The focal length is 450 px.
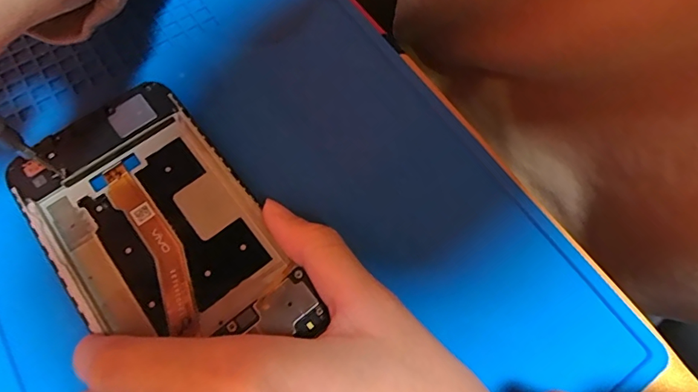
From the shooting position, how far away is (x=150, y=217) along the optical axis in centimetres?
17.6

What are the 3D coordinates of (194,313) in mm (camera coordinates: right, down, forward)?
(-54, 41, 162)

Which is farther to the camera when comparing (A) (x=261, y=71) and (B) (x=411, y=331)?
(A) (x=261, y=71)

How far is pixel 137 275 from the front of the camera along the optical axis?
0.17 meters

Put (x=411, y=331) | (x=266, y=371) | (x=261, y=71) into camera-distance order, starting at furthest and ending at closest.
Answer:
(x=261, y=71) > (x=411, y=331) > (x=266, y=371)

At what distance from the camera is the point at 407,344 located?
134 millimetres

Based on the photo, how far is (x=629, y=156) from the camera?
279 millimetres

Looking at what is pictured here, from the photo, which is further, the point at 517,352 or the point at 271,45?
the point at 271,45

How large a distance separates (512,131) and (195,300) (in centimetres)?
28.2

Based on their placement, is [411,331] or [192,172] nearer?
[411,331]

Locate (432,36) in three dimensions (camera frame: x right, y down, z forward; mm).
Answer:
(69, -133, 369)

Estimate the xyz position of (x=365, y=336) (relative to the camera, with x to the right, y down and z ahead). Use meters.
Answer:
(0.005, 0.041, 0.133)

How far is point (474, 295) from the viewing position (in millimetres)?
172

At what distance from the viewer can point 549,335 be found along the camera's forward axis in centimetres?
16.5

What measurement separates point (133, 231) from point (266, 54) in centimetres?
9.6

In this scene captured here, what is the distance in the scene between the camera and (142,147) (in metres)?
0.19

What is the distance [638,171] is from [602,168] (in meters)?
0.03

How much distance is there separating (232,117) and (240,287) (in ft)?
0.24

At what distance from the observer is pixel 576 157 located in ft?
1.05

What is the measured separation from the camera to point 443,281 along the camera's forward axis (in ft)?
0.57

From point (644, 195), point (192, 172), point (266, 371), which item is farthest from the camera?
point (644, 195)

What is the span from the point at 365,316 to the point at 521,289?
71mm

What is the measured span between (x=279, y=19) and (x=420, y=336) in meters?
0.16
